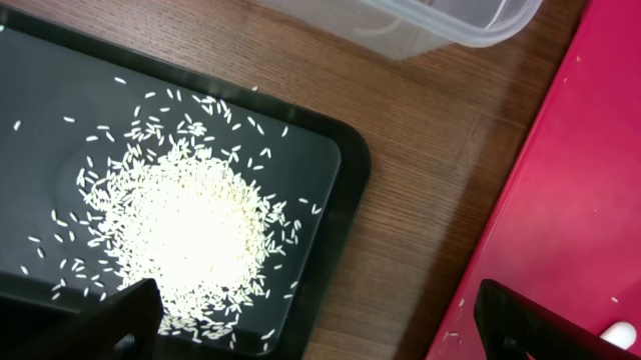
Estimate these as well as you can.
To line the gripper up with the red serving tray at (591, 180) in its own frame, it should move 20 cm to the right and 3 cm down.
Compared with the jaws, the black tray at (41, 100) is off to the left.
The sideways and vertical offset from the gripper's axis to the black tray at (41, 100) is 16 cm to the left and 3 cm up.
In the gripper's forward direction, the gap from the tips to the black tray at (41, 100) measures 12 cm.
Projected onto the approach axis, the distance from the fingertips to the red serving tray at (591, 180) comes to 14 cm.
